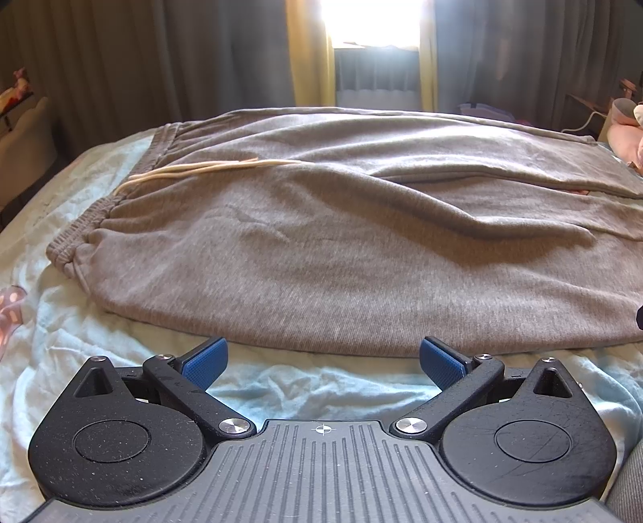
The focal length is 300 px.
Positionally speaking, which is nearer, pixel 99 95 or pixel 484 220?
pixel 484 220

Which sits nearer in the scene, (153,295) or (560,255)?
(153,295)

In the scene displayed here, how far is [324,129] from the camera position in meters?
0.32

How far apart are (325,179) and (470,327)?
0.531ft

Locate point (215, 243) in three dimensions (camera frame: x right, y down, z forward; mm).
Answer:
(-79, -17, 213)

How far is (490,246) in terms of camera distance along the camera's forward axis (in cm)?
23.1

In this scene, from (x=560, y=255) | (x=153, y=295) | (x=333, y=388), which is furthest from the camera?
(x=560, y=255)

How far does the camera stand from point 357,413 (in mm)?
148

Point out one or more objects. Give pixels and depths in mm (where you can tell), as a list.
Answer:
- cream drawstring (193,171): 259 mm
- elastic waistband (80,229): 249 mm
- grey pants (322,250): 213 mm
- pale blue bedsheet (60,342)

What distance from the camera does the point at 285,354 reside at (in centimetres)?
17.2

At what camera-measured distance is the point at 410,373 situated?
16.3 cm

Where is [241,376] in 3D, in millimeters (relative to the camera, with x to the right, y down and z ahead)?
(-47, 64, 163)

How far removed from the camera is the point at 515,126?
0.44 m

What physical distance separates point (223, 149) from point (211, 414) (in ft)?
0.91

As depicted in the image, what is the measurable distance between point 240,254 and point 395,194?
0.13 m

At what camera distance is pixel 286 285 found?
0.19 metres

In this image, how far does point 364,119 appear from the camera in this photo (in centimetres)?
34.3

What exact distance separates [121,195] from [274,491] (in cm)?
33.9
